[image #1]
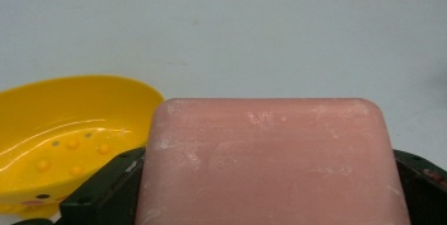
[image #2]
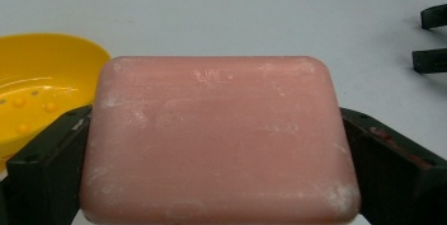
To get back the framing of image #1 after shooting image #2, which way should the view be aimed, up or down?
up

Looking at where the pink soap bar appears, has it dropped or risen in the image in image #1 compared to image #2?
dropped

